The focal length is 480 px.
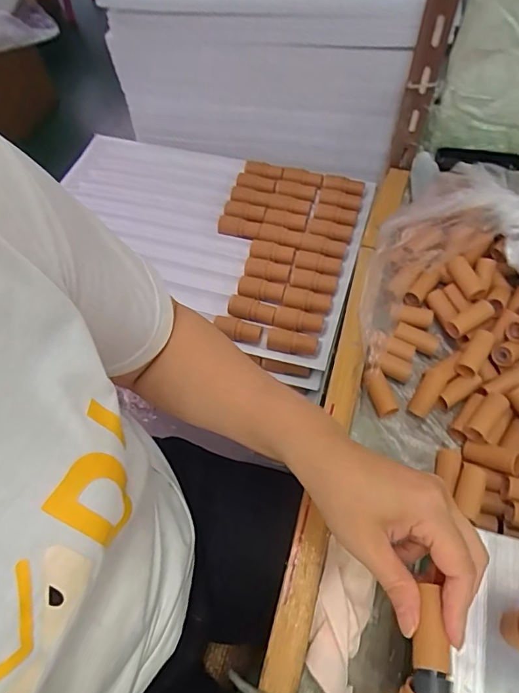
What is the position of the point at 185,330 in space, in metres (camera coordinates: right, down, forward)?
(-0.062, -0.014, 0.399)

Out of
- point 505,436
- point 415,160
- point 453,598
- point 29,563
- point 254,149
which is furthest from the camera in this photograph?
point 254,149

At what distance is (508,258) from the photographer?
50.1cm

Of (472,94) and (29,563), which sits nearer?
(29,563)

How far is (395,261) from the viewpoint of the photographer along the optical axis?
0.53 metres

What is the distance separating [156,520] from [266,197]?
44.4 centimetres

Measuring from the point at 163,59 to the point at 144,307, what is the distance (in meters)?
0.49

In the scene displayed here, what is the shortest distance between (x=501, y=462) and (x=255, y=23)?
1.908ft

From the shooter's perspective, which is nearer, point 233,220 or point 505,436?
point 505,436

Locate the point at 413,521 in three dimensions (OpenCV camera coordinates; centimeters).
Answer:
(9.0, 10.2, 27.8)

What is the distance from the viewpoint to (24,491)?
0.732ft

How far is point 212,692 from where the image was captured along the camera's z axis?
1.673ft

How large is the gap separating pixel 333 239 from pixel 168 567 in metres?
0.43

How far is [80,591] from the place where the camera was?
0.25 metres

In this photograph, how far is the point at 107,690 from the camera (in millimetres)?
333

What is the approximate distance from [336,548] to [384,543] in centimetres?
10.2

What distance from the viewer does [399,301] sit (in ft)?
1.69

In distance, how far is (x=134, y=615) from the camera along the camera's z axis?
347 millimetres

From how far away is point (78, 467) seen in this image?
24.5 cm

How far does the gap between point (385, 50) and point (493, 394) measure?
439 mm

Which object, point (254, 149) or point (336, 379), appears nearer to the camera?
point (336, 379)

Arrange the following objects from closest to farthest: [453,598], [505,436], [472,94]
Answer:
[453,598] < [505,436] < [472,94]

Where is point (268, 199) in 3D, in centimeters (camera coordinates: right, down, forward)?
(1.3, -20.1, 64.9)
